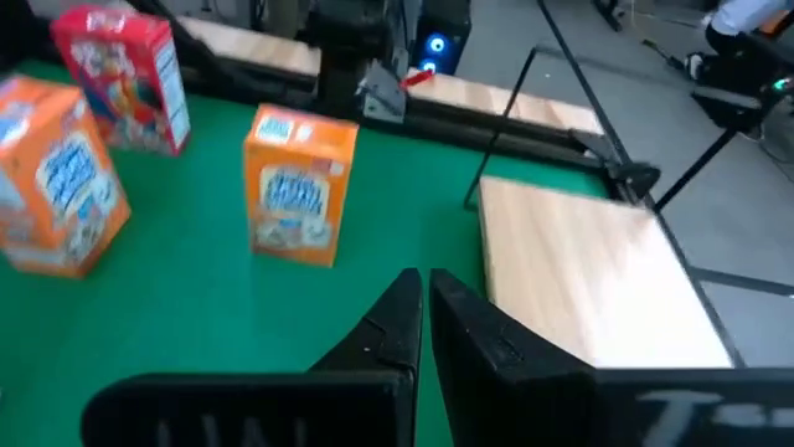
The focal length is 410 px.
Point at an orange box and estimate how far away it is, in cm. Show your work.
Position in the image: (299, 149)
Edge pixels: (245, 176), (345, 194)
Apparent span = sqrt((345 - 245)^2 + (194 - 176)^2) = 102 px
Physical span: about 7.1 cm
Depth = focal length * physical span / apparent span = 410 * 7.1 / 102 = 28.5 cm
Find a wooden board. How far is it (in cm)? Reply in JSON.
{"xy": [588, 279], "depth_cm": 34.9}
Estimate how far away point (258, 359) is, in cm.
28.8
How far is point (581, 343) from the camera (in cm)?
30.4
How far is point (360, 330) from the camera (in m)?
0.071
